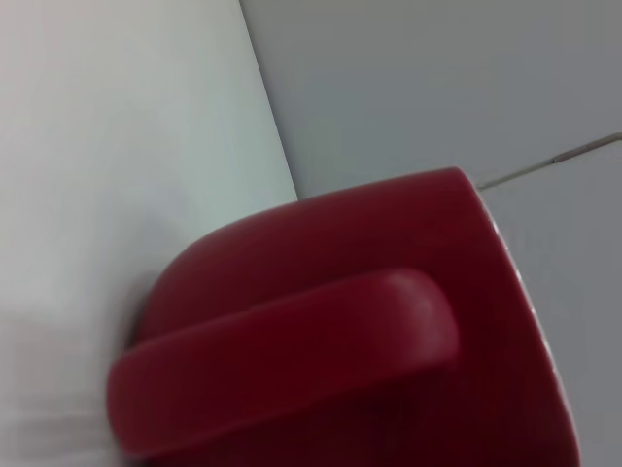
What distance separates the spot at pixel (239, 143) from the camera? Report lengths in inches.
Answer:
13 in
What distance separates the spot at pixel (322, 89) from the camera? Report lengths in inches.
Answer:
19 in
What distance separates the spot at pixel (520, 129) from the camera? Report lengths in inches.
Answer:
17 in
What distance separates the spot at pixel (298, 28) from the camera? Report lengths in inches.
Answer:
19 in
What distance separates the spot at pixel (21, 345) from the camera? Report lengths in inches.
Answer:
4 in
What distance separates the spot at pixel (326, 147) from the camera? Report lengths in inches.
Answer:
18 in
